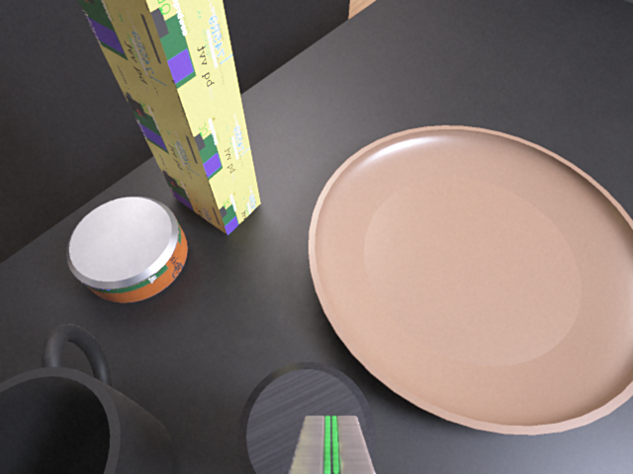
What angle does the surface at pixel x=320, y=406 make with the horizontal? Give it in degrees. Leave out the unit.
0
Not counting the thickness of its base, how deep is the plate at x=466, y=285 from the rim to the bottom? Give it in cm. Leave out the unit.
2
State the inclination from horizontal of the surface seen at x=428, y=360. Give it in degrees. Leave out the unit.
16
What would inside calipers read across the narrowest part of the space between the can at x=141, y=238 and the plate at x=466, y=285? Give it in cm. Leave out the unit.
10
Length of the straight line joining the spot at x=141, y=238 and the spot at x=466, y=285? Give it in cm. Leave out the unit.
26
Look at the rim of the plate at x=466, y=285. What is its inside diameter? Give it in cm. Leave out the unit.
27
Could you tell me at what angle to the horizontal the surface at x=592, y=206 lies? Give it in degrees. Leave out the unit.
31
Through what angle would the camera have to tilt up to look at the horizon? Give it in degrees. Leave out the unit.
58
